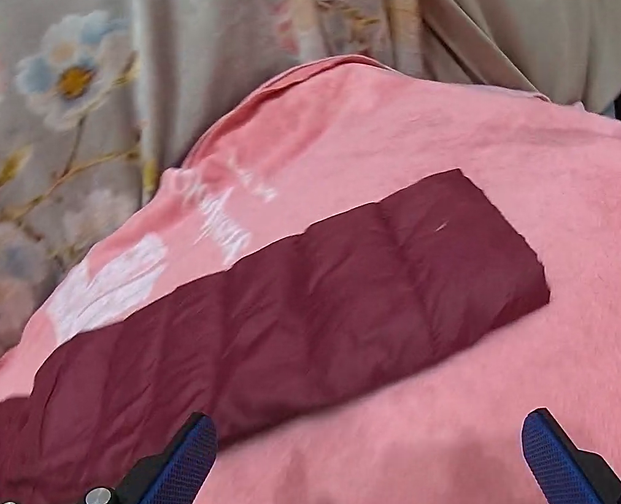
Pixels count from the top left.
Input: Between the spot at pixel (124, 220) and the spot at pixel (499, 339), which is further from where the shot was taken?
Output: The farther one is the spot at pixel (124, 220).
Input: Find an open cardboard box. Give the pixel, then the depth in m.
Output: I can't see the open cardboard box here.
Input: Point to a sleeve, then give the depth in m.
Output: (320, 316), 0.21 m
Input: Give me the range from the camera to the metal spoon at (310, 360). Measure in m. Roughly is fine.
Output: I can't see the metal spoon here.
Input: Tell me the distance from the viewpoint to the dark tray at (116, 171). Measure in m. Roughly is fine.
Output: No dark tray in view, so I can't say.
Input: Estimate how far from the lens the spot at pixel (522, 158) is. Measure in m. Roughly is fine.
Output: Looks like 0.24 m.
